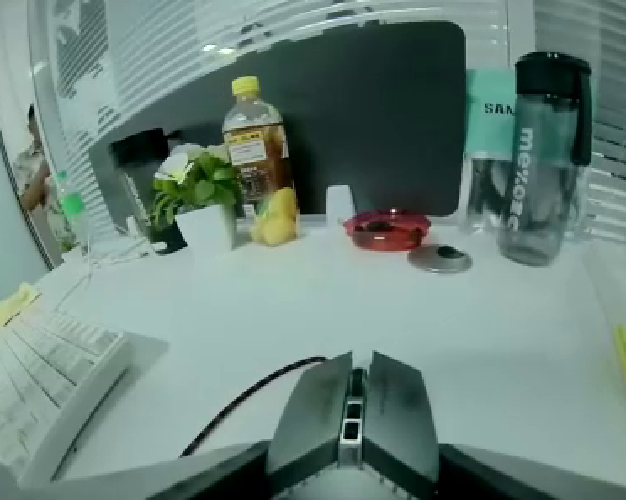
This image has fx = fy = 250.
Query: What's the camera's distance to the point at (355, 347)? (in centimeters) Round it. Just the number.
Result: 15
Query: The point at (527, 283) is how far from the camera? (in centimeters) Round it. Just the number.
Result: 18
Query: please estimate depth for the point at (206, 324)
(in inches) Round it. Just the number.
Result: 8
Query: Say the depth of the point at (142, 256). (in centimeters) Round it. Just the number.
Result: 45
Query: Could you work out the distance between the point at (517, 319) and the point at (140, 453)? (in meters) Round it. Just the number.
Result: 0.26
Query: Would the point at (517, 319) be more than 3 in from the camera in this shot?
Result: yep
